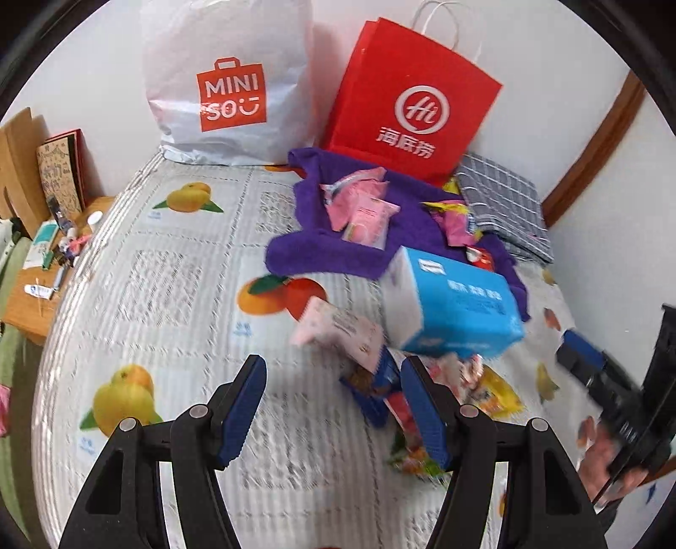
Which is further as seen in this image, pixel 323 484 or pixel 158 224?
pixel 158 224

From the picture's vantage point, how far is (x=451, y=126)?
0.316 meters

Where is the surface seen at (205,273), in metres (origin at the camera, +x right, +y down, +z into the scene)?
(-0.116, -0.018, 0.218)

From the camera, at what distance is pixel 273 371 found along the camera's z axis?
0.621 feet

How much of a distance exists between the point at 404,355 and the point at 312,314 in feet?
0.283

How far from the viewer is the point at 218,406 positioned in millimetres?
74

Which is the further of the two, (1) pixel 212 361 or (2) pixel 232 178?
(2) pixel 232 178

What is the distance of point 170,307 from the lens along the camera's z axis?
0.188 meters

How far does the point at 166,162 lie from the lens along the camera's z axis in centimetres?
29.4

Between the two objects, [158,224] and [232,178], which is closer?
[158,224]

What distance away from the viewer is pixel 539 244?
1.458 ft

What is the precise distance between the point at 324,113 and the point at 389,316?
1.253ft

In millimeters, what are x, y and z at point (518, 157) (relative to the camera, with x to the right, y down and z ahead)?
(463, -336, 456)

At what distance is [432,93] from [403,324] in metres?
0.330

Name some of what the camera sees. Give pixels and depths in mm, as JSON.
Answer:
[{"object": "blue box", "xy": [456, 304], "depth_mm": 208}, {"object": "purple towel", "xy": [304, 249], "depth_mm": 234}, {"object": "bed", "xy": [178, 262], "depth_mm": 213}, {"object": "white bag", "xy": [228, 80], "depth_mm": 217}]

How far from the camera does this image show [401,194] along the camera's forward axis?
0.398 meters

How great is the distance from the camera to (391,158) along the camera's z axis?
0.373 meters

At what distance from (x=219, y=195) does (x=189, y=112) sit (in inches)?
5.15
